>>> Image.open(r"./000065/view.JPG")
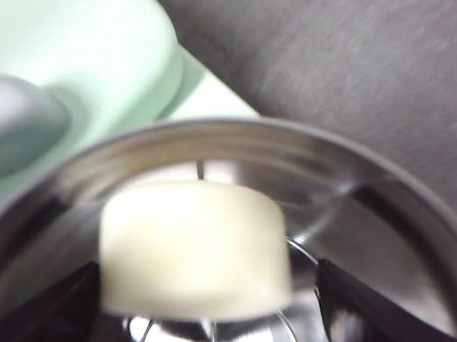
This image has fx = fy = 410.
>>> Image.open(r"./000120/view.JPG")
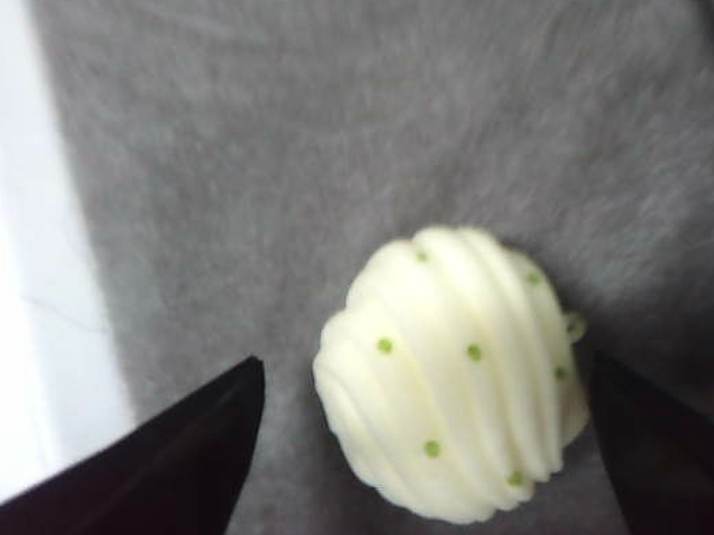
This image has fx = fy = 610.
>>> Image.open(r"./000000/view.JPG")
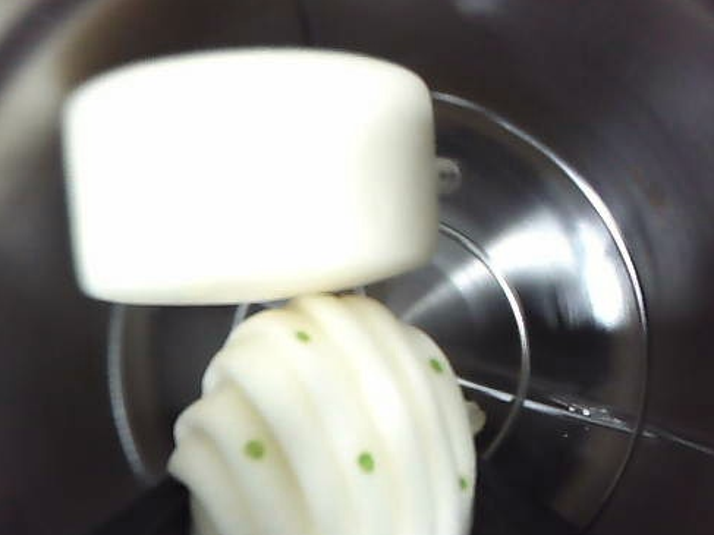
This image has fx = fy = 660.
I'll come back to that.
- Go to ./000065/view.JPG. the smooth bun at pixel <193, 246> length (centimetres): 5
